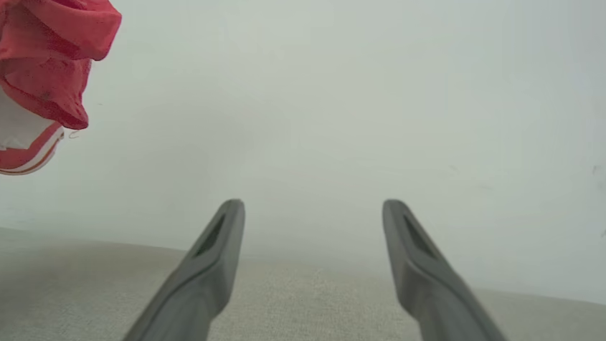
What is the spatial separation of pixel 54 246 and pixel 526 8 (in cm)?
69.8

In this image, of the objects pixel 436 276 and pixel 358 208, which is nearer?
pixel 436 276

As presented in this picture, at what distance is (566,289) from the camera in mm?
535

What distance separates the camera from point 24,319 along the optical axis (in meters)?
0.301

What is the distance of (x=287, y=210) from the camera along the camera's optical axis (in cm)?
59.7

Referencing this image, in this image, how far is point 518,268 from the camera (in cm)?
54.3

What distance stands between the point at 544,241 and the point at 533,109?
0.207m

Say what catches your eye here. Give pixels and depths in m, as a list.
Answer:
- plain pale wall (426, 79): 0.503 m

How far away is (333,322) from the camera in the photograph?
1.032ft

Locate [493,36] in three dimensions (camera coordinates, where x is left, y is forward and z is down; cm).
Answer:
(-25.8, 47.2, -18.1)

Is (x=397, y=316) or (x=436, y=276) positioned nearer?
(x=436, y=276)

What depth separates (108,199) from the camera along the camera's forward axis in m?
0.668

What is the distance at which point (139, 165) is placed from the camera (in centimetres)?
63.3

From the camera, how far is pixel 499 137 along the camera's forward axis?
50.3 centimetres

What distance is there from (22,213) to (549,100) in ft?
3.230

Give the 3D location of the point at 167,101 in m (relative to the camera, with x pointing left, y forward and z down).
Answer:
(0.226, 0.591, -0.115)

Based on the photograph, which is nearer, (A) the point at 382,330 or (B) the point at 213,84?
(A) the point at 382,330

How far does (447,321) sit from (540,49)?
52.9 cm
